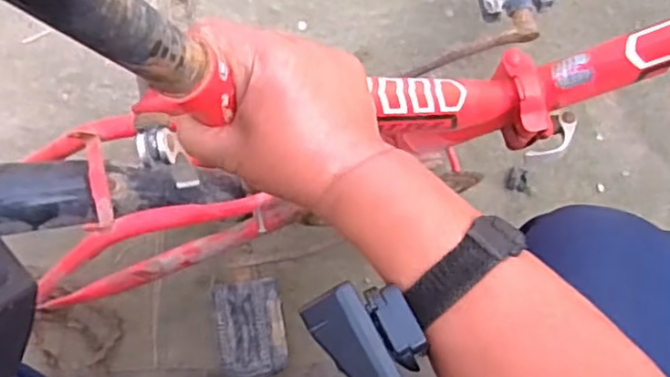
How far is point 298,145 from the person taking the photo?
348mm

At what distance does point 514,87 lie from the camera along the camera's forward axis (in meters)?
0.493

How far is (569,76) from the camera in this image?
48.4 centimetres

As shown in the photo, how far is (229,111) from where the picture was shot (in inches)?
14.29

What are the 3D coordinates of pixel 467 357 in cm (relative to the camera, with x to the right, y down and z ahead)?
(6.1, 7.6, 29.4)

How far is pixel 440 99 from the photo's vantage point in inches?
18.22

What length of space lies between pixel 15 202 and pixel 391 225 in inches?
12.63

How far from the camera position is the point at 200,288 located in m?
0.738

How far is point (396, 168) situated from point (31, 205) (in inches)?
12.23

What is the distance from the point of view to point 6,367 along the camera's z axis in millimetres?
162

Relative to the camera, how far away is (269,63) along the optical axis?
1.133 ft

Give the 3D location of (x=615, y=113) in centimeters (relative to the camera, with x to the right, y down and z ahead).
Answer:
(30.9, -8.2, 69.1)

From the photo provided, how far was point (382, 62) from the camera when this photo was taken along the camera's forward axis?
2.410ft

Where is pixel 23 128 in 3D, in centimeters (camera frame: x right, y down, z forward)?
(-34.1, -6.7, 78.4)

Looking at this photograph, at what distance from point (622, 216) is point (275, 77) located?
243 mm
